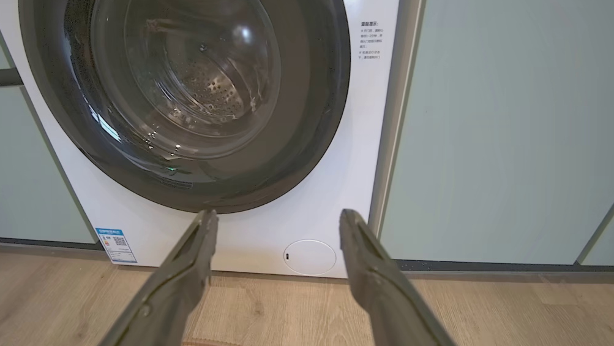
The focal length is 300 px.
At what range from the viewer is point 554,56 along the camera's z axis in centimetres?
46.0

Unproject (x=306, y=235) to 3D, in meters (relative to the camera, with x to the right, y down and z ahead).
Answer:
(-0.003, 0.127, 0.619)

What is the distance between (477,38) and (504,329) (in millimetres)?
553

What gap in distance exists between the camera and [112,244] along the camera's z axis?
65.7 centimetres

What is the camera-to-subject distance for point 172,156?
52.0cm

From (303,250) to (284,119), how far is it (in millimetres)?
302

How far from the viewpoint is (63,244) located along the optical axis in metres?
0.692

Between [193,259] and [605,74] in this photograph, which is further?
[605,74]

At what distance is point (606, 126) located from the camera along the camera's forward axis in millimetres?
522

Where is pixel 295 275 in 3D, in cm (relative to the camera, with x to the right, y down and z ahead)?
(-2.8, 24.2, 72.1)

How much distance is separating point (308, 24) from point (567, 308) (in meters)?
0.777

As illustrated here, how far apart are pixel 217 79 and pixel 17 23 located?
12.40 inches

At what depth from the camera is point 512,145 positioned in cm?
53.4

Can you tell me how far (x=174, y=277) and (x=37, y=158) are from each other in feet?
2.265

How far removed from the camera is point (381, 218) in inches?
24.06

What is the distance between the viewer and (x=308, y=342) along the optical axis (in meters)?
0.589

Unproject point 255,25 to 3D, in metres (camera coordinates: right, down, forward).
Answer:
(-0.073, -0.209, 0.418)

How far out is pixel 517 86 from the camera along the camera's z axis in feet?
1.580

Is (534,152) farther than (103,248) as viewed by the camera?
No

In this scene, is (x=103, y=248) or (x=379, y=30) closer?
(x=379, y=30)

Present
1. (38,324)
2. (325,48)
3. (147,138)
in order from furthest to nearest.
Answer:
(38,324) > (147,138) > (325,48)

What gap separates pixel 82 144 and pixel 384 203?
1.821 ft

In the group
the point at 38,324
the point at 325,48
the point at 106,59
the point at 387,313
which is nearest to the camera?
the point at 387,313
